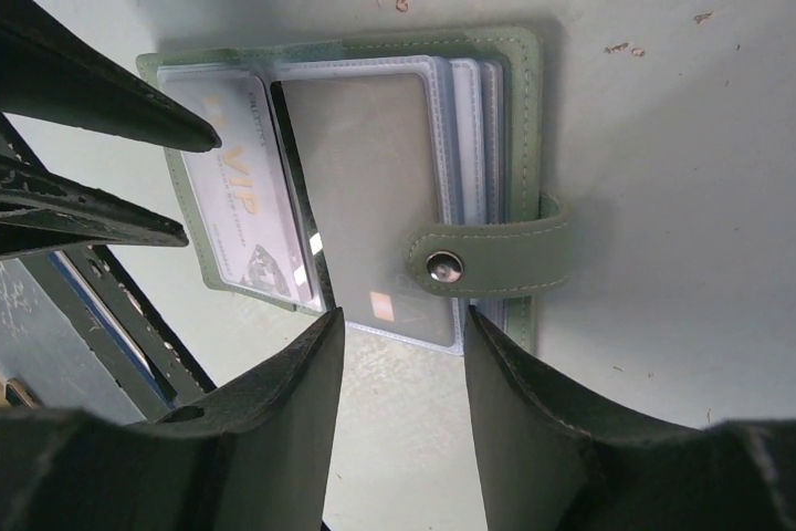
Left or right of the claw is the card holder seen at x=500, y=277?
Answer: right
